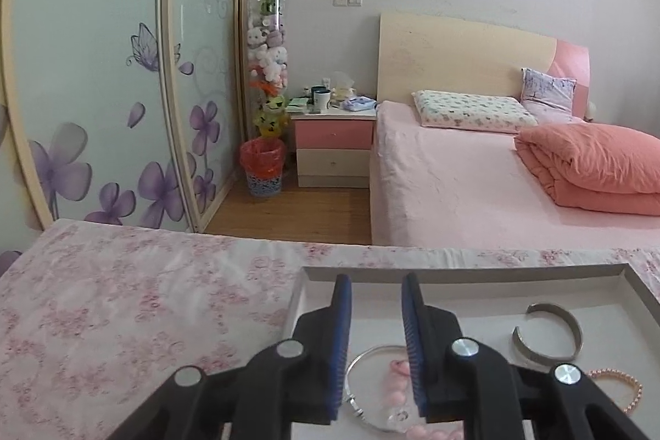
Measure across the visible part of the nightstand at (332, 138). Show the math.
Actual span ≈ 45.7 cm
Edges: (332, 186), (333, 108)
Span in the image = √((333 − 332)² + (186 − 108)²) = 78 px
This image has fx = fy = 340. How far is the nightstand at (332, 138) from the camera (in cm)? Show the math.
Distance from the camera = focal length × actual span ÷ span in the image = 340 × 45.7 ÷ 78 = 199.2 cm
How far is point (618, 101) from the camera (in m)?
2.090
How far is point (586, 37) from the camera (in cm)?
186.5
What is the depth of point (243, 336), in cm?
23.4
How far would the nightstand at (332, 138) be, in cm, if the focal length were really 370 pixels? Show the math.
Distance from the camera = focal length × actual span ÷ span in the image = 370 × 45.7 ÷ 78 = 216.8 cm
